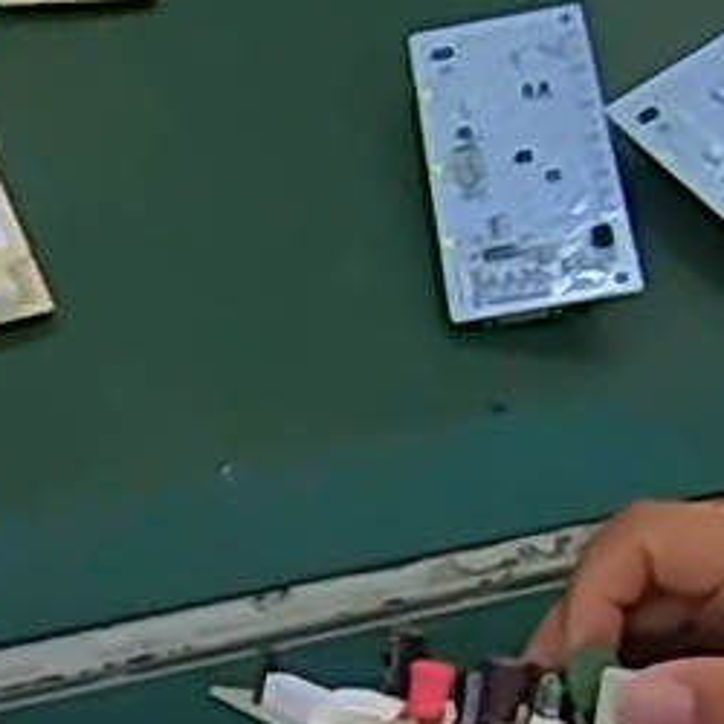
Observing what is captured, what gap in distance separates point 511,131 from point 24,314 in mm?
160

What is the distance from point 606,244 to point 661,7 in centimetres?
17.4

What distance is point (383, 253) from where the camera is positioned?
52.8 cm

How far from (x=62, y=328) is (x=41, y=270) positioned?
20 millimetres

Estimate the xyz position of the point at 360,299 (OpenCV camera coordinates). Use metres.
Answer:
(0.000, -0.018, 0.517)

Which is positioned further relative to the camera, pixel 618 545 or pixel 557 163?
pixel 557 163

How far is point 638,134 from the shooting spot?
1.825 ft

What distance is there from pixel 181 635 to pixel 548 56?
0.759 feet

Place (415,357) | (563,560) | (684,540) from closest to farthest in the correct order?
1. (684,540)
2. (563,560)
3. (415,357)

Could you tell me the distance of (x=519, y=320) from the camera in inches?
20.18

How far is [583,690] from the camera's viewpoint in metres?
0.379

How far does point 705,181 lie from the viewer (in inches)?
21.56

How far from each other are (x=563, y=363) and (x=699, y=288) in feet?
0.158

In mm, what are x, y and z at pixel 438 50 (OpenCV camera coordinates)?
(24, -98, 567)

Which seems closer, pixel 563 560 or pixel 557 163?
pixel 563 560

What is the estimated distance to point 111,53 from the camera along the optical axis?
23.19 inches

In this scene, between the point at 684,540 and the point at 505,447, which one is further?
the point at 505,447

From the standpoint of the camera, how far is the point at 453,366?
1.675 feet

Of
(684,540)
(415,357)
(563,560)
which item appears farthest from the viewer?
(415,357)

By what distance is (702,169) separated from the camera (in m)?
0.550

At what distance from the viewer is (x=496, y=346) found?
51.3 cm

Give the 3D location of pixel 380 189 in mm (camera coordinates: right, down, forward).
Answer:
(6, -53, 545)
